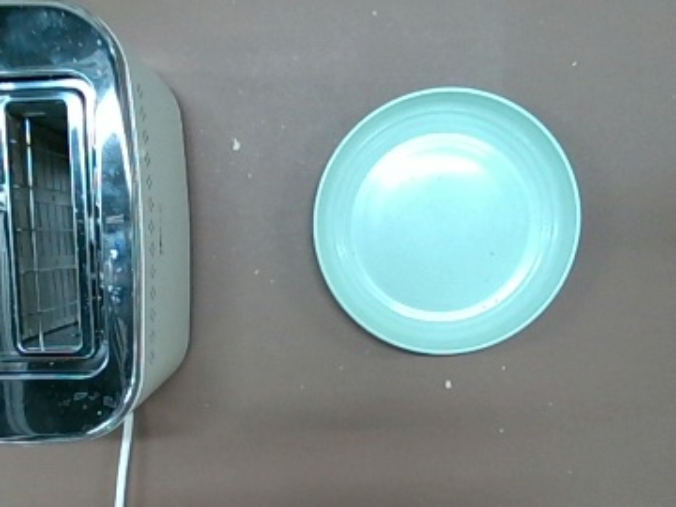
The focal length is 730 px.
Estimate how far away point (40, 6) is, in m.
0.387
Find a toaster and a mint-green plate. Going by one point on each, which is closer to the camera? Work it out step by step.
Toaster: at (76, 126), depth ≈ 39.4 cm
Mint-green plate: at (447, 198), depth ≈ 55.9 cm
Compare the depths: 39.4 < 55.9
Answer: toaster
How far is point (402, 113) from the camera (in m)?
0.541
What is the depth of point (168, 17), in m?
0.560
